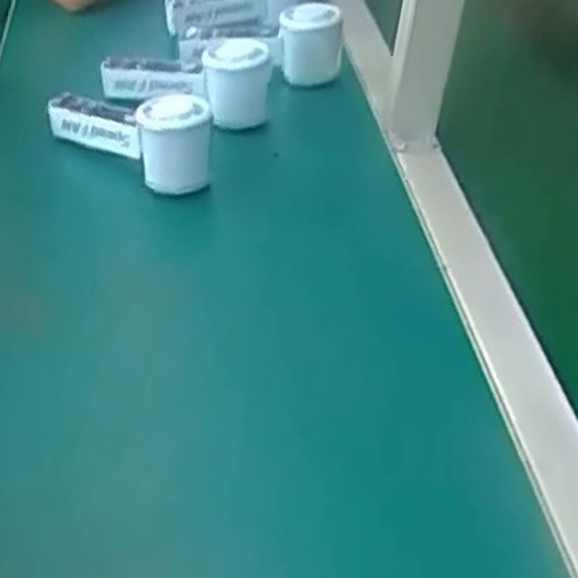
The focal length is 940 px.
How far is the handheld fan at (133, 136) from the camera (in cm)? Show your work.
Opposite edges: (51, 131), (212, 131)
Physical size: about 12.8 cm
Size in pixels = 212 - 51 = 161 px
Distance from the camera = focal length * physical size / size in pixels = 940 * 12.8 / 161 = 74.7 cm
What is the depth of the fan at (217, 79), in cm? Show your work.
Opposite edges: (101, 81), (270, 81)
Physical size: about 14.8 cm
Size in pixels = 270 - 101 = 169 px
Distance from the camera = focal length * physical size / size in pixels = 940 * 14.8 / 169 = 82.3 cm
